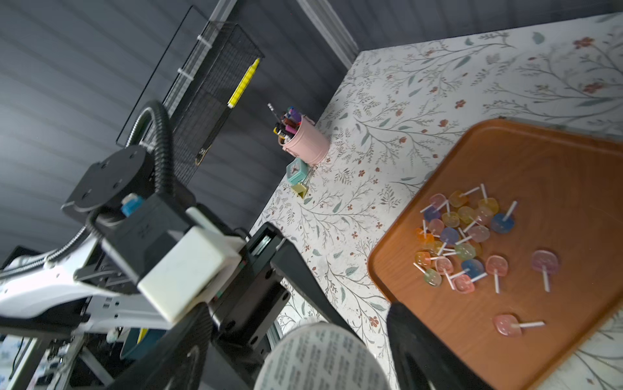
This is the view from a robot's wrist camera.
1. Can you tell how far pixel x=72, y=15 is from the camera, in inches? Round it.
Its depth is about 17 in.
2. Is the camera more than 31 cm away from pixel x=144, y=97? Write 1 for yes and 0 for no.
1
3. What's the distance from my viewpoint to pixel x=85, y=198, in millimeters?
Close to 147 mm.
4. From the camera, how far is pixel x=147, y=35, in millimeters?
Maybe 501 mm.
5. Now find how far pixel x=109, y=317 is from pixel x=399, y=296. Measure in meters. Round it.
Close to 0.48 m.
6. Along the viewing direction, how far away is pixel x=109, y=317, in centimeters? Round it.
Roughly 37 cm from the viewpoint.
